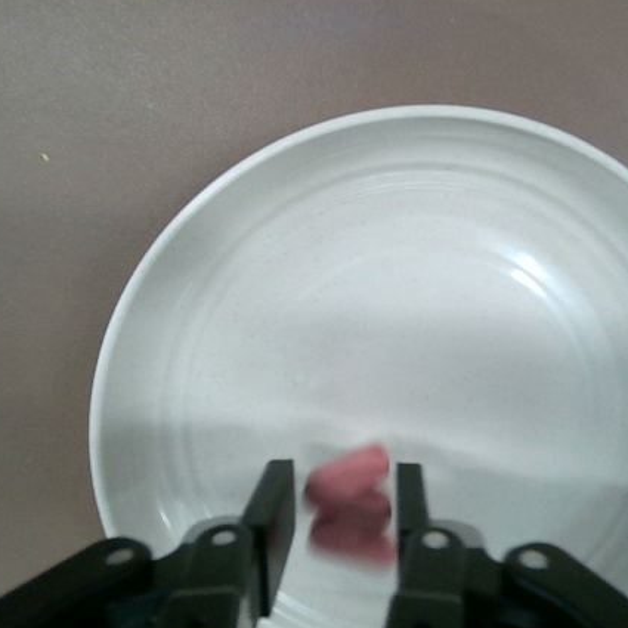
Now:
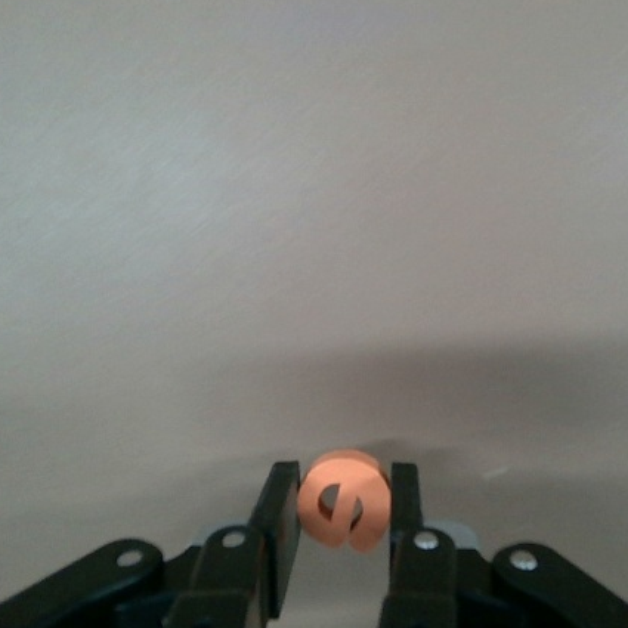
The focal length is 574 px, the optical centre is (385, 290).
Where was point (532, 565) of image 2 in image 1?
on the gripper
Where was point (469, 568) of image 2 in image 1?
on the gripper
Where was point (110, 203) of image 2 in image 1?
out of view
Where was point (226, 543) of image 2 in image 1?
on the gripper
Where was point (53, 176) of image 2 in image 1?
out of view
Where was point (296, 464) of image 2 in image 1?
on the gripper
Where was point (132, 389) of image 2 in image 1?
out of view
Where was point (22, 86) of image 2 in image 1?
out of view
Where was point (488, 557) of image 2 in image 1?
on the gripper
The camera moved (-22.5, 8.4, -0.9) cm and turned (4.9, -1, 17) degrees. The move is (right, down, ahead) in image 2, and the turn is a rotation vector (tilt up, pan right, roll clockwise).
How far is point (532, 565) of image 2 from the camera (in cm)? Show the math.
Same point in image 1: it moves with the camera, so can't triangulate
Depth by eye ≈ 10.7 cm
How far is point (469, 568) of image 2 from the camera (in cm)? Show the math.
Same point in image 1: it moves with the camera, so can't triangulate
Depth by eye ≈ 11.6 cm
